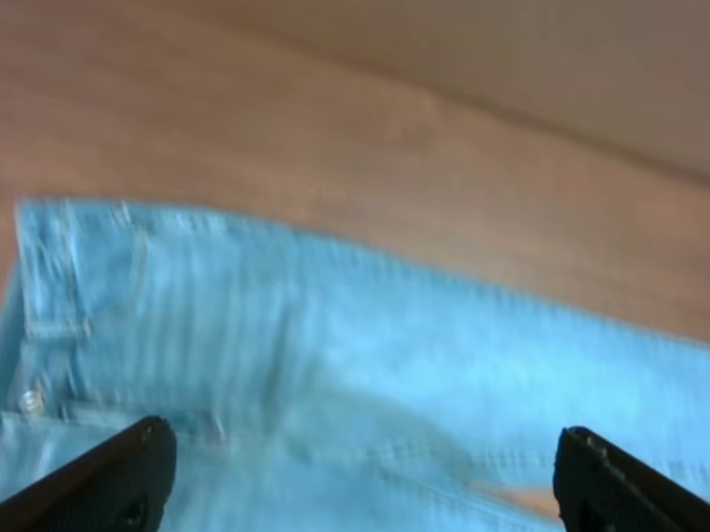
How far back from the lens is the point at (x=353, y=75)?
Approx. 57.0 cm
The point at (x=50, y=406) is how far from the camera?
Approx. 44.5 cm
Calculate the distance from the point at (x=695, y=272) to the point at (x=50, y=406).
Approx. 70.4 cm
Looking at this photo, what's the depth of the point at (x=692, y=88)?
Approx. 45.3 cm
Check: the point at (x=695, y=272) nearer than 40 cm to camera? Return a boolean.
False
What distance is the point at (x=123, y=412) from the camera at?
Approx. 45.2 cm
